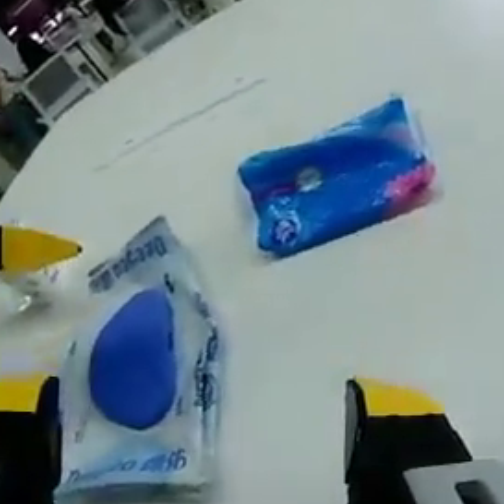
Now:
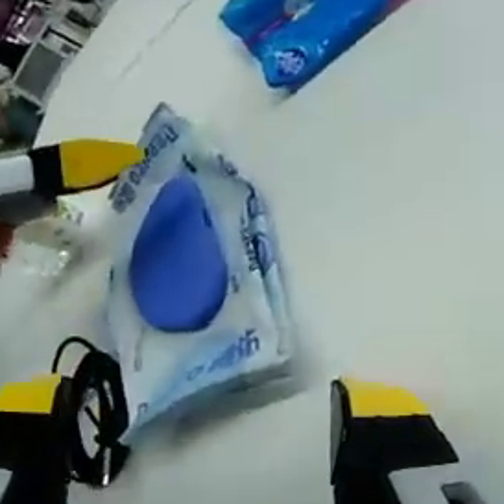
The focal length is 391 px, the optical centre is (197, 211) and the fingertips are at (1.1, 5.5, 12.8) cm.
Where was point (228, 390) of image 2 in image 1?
[150, 492]
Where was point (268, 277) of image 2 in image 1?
[207, 413]
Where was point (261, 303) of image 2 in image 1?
[195, 432]
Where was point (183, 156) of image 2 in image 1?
[166, 274]
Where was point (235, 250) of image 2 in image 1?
[187, 376]
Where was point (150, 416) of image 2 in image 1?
[79, 485]
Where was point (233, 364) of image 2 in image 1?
[161, 471]
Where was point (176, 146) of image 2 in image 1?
[161, 261]
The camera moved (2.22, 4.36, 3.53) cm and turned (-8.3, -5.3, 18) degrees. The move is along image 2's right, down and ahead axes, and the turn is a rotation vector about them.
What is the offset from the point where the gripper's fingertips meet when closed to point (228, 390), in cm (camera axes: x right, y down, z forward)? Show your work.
Match in image 1: (150, 492)
Lens distortion: too large to triangulate
Depth by eye ~ 15.2 cm
Right of the camera ~ 1.3 cm
Down from the camera ~ 7.6 cm
From the fingertips = (right, down, depth) - fingertips = (1.3, 7.6, 15.2) - (1.1, 5.5, 12.8) = (0.2, 2.1, 2.4) cm
Between the fingers? no
